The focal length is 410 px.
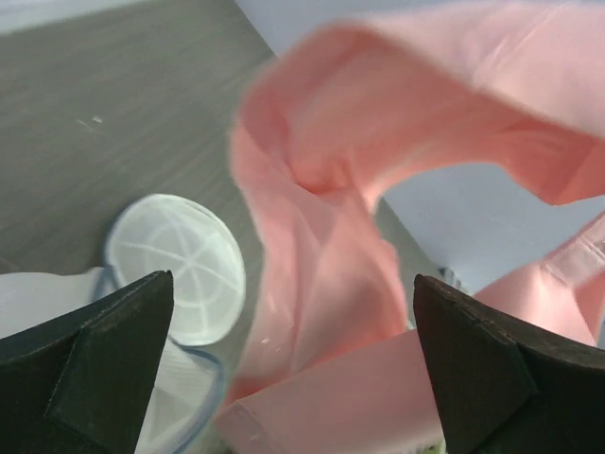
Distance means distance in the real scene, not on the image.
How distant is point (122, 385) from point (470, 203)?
2.554 ft

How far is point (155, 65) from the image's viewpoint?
51.0 cm

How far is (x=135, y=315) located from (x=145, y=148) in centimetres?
37.8

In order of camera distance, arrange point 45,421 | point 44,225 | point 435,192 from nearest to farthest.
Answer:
point 45,421 < point 44,225 < point 435,192

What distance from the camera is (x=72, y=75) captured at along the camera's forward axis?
16.60 inches

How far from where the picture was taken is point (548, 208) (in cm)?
74.0

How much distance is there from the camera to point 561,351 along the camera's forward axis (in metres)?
0.075

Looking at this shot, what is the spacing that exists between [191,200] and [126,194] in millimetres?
78

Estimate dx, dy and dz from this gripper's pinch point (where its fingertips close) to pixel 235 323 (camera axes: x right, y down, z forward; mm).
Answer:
(-70, 87, 301)

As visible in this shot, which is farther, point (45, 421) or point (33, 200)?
point (33, 200)

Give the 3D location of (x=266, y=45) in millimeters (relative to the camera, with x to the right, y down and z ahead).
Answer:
(-64, -319, 718)

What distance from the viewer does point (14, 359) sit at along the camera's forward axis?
66 millimetres

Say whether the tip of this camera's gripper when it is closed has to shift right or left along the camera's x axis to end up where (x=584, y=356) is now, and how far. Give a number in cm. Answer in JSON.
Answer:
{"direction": "right", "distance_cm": 5.4}

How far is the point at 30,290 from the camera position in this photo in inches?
10.26

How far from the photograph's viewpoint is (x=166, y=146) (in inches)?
18.68

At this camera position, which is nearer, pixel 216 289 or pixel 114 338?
pixel 114 338

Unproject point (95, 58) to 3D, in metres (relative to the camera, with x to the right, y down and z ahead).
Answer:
(-0.231, -0.188, 0.450)

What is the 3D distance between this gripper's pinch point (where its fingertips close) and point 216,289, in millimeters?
304

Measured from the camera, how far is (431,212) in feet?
2.697

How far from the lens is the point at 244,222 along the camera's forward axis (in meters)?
0.517

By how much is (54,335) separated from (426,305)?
0.104 metres

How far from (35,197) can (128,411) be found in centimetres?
31.4

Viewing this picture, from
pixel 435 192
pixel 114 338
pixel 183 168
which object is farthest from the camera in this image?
pixel 435 192

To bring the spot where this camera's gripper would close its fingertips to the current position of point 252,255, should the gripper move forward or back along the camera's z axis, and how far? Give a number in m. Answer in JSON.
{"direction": "forward", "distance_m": 0.357}

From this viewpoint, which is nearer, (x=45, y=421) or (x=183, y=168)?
(x=45, y=421)

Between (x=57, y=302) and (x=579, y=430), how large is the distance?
0.297 m

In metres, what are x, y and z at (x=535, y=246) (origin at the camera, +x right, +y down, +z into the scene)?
(0.452, 0.038, 0.791)
